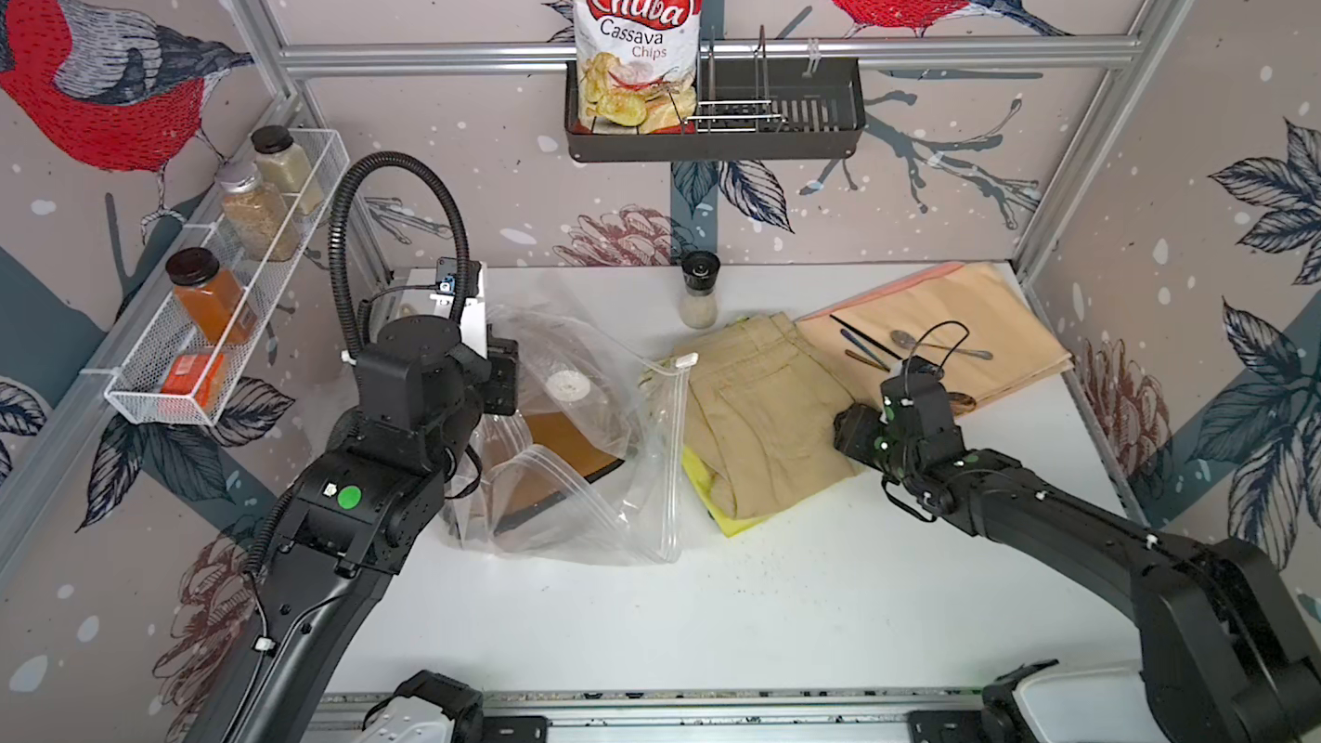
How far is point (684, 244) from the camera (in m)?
1.254
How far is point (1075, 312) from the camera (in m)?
1.137
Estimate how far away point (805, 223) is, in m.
1.237
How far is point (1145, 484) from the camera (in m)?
0.979
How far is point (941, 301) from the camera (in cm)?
117.5
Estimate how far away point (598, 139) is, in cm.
91.0
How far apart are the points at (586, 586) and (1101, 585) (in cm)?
58.1
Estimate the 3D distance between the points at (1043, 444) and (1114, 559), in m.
0.539
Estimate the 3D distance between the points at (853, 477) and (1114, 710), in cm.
39.8
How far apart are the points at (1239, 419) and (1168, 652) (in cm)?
52.7
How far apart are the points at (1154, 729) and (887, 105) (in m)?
0.866
